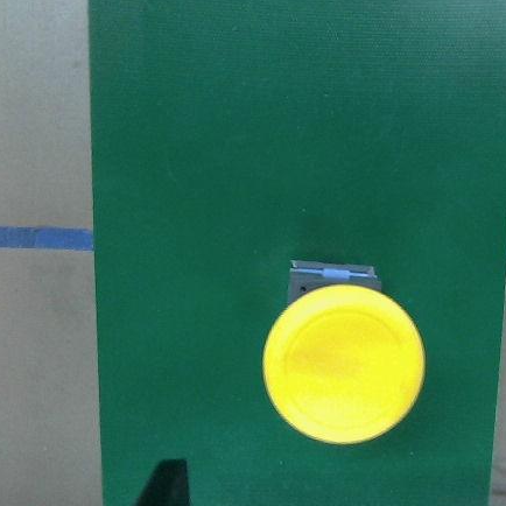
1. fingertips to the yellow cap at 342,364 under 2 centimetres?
Nope
